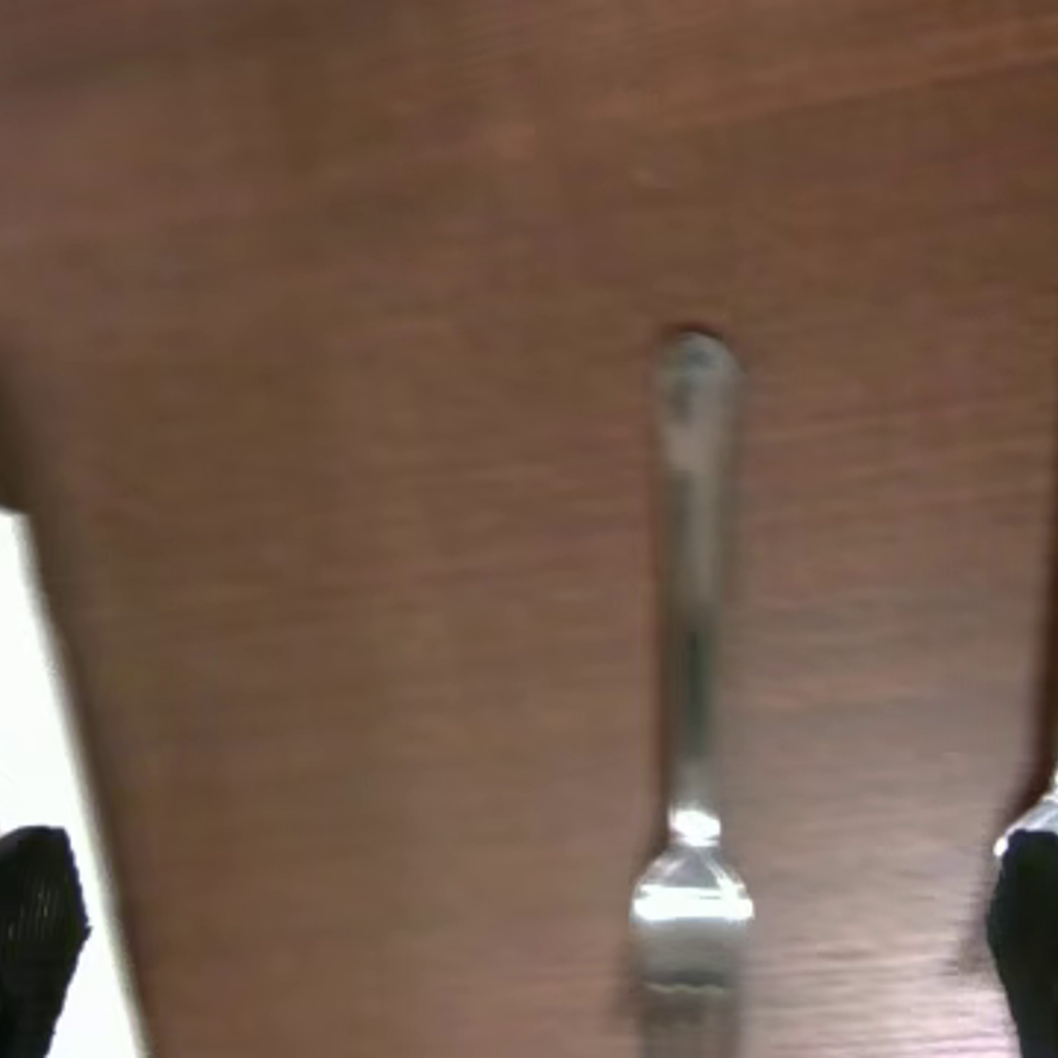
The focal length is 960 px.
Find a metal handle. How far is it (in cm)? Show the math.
Location: (700, 380)
Edges: (699, 336), (699, 844)
Span in the image = 844 - 336 = 508 px
Actual span ≈ 12.5 cm
Depth = focal length × actual span / span in the image = 960 × 12.5 / 508 = 23.6 cm
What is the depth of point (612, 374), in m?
0.228
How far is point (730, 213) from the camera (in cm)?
22.2
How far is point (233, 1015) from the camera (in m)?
0.251
